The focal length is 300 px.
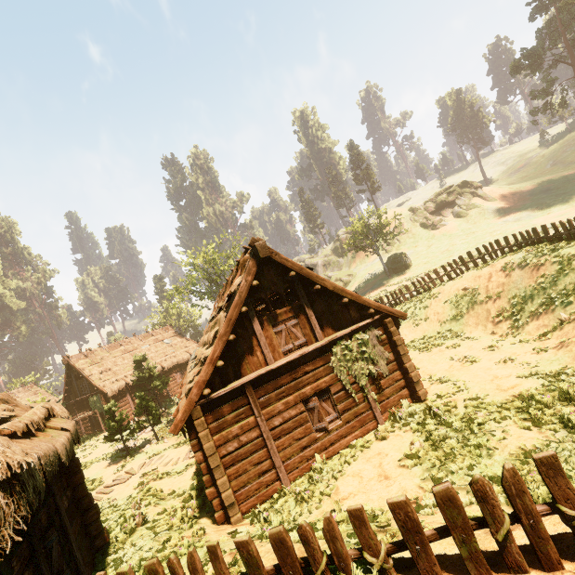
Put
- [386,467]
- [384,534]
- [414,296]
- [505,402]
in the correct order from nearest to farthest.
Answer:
[384,534], [386,467], [505,402], [414,296]

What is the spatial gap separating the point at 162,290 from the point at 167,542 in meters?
69.2

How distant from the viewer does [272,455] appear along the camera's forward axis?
9494 mm

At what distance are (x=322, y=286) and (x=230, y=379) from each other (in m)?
4.61

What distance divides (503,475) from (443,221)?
5340cm

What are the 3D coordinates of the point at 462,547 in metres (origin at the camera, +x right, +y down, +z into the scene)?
(2.23, 3.33, 3.81)

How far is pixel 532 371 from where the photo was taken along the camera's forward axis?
33.9ft

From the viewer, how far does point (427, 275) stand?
76.0 ft

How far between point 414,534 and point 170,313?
196ft

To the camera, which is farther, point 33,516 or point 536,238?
point 536,238

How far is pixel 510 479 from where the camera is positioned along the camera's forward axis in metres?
3.70

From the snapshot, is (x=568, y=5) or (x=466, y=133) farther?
(x=466, y=133)

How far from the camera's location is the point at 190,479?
12.8m

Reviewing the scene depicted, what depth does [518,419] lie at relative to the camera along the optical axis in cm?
829

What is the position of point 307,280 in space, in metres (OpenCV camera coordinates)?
(0.78, -0.25, 11.50)

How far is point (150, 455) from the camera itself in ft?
59.8

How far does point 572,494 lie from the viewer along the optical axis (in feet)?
11.6

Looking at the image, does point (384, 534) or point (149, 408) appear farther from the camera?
point (149, 408)

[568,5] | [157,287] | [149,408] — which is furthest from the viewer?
[157,287]

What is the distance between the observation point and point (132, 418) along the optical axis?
91.3 feet

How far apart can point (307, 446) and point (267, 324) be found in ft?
14.1

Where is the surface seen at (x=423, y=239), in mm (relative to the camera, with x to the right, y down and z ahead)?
(22858, -8144, 50387)

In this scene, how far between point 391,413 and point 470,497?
469cm
